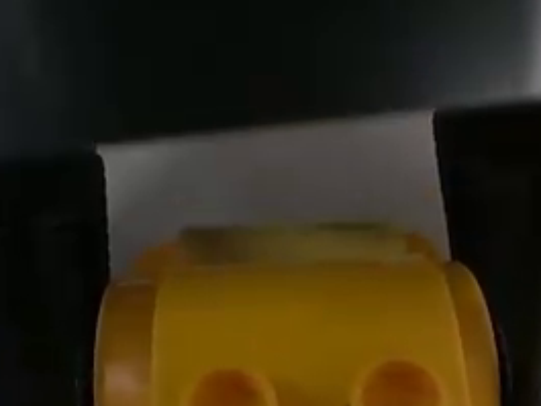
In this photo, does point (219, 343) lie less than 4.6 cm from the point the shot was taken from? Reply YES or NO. NO
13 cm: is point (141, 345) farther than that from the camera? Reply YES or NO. NO
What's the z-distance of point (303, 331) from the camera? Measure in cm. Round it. 8 cm
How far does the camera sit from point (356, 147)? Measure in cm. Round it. 17 cm
